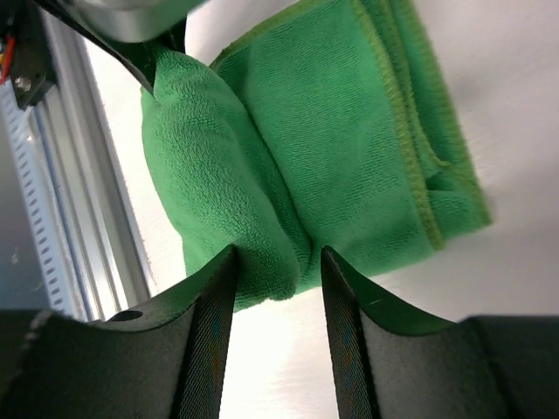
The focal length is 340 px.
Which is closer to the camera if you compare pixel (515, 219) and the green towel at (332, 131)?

Pixel (515, 219).

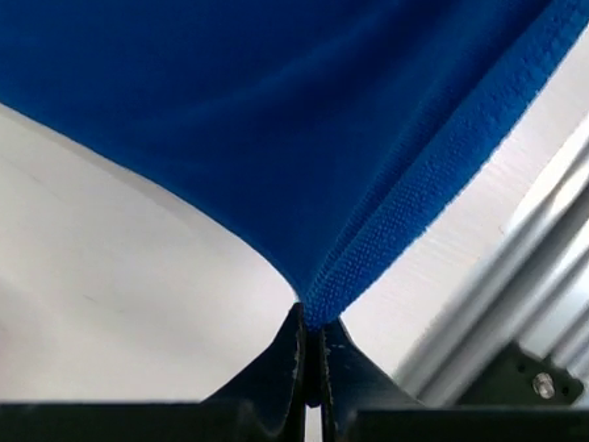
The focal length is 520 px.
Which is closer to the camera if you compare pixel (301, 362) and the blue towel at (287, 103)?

Pixel (301, 362).

